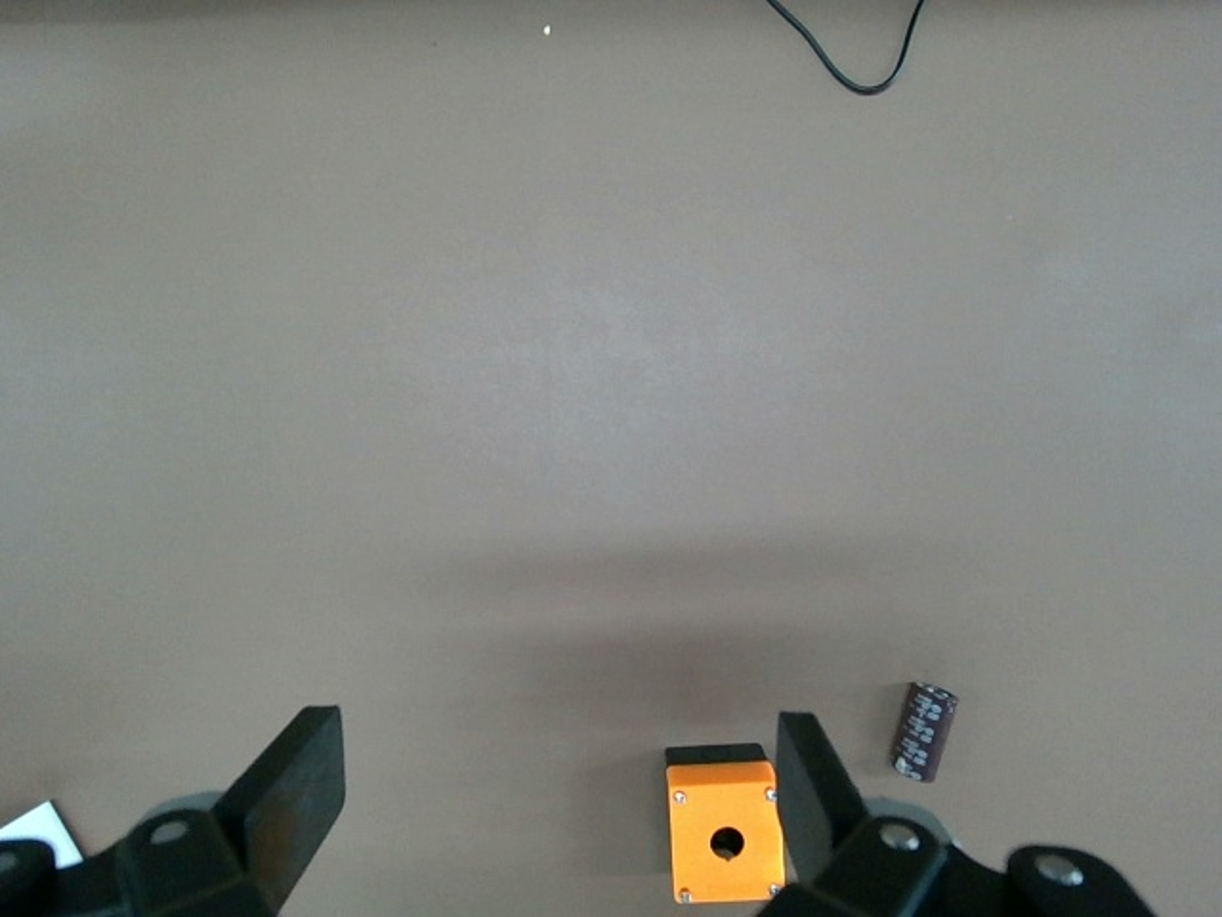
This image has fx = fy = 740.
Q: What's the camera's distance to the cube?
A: 49.4 cm
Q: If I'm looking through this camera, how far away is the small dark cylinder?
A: 50.5 cm
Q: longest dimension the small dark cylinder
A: 6.5 cm
